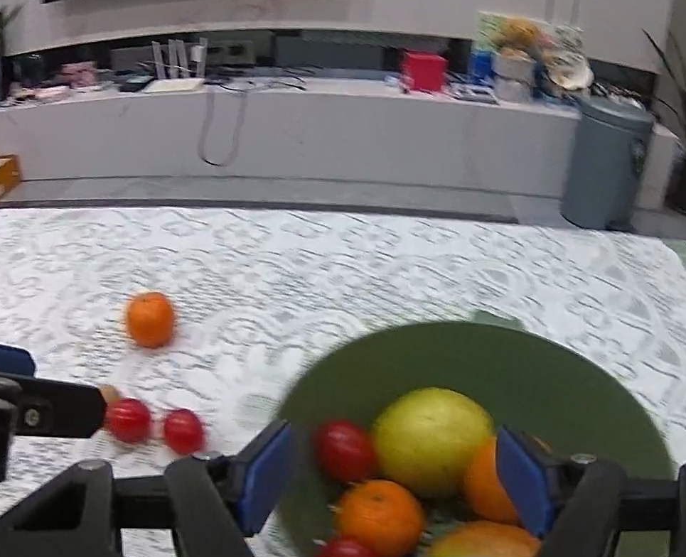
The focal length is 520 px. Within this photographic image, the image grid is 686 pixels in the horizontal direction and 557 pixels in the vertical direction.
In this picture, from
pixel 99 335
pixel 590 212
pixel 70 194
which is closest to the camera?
pixel 99 335

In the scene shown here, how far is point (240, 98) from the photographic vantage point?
1670mm

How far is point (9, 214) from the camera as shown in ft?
2.068

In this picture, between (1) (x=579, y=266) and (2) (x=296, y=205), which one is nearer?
(1) (x=579, y=266)

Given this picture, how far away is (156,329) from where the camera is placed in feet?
1.288

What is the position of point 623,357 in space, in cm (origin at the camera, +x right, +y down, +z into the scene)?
(23.5, 6.5, 40.2)

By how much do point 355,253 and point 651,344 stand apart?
0.986 ft

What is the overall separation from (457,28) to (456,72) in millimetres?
175

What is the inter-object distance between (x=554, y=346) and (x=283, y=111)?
1.551 meters

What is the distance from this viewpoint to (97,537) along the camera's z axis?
0.062 m

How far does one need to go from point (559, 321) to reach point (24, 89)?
2.228 m

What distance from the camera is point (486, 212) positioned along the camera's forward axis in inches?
64.61

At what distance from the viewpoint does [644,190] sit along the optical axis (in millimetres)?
1687

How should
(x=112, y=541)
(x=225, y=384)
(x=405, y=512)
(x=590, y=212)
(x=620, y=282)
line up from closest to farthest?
1. (x=112, y=541)
2. (x=405, y=512)
3. (x=225, y=384)
4. (x=620, y=282)
5. (x=590, y=212)

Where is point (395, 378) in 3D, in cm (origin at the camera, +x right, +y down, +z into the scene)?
(3.0, 5.7, 30.2)

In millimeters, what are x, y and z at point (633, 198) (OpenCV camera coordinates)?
(907, -264, 1493)

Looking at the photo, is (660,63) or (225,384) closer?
(225,384)

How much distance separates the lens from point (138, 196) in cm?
169.6

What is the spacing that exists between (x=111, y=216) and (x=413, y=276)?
1.243 feet

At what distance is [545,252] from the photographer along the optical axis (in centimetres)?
55.4

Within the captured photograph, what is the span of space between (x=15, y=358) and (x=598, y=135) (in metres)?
1.607

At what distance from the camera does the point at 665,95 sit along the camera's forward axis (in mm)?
1722

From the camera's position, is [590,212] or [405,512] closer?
[405,512]
